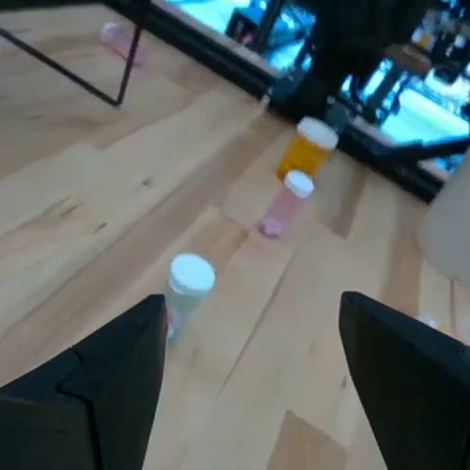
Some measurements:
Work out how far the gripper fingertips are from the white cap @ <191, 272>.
around 0.133 m
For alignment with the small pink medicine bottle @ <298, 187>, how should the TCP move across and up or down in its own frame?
0.061 m to the right; 0.026 m down
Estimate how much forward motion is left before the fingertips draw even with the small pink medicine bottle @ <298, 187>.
around 0.259 m
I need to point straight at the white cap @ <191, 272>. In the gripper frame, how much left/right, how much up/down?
0.024 m to the left; 0.044 m down
